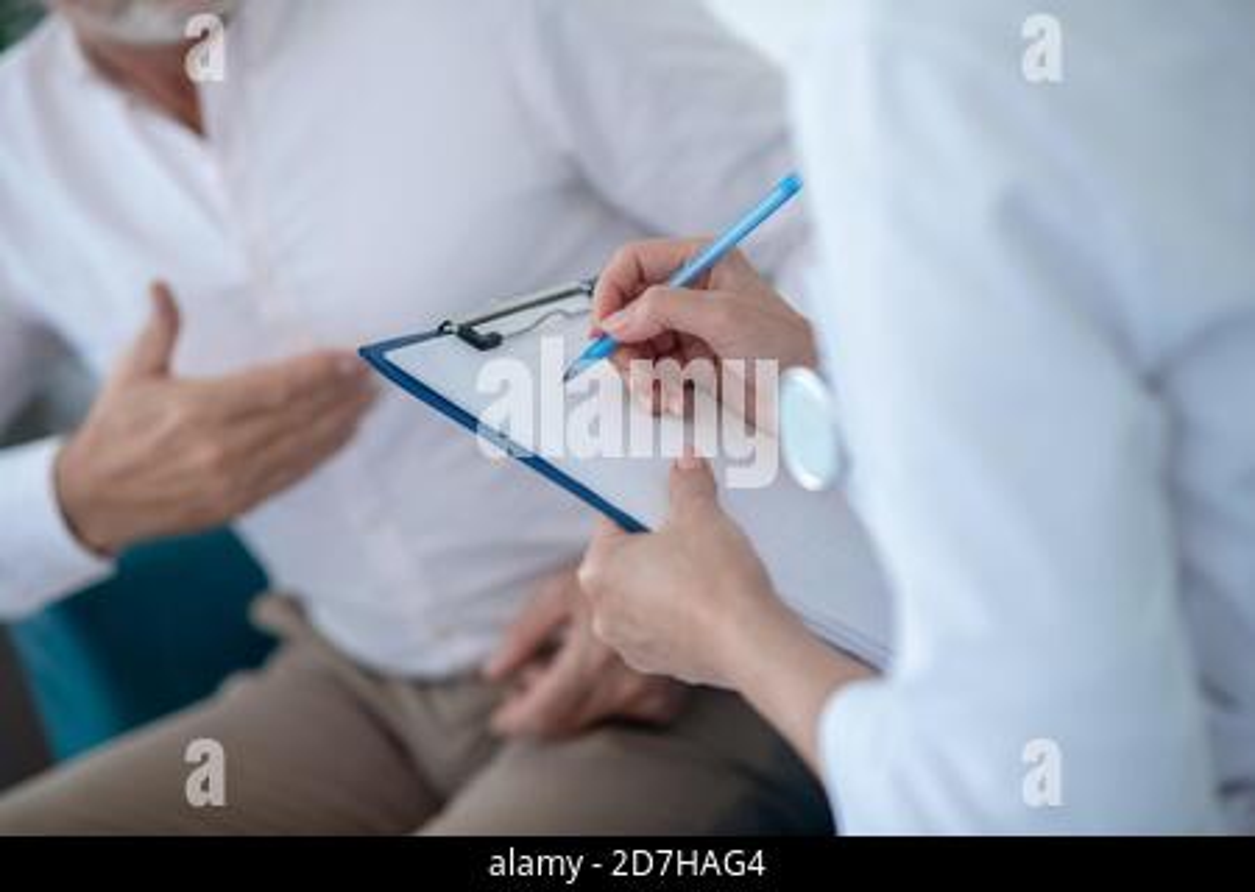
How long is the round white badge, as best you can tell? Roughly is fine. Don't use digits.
two inches

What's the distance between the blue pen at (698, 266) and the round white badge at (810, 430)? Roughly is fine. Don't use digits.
six inches

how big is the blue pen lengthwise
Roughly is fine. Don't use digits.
six inches

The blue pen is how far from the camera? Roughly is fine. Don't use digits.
thirty-eight inches

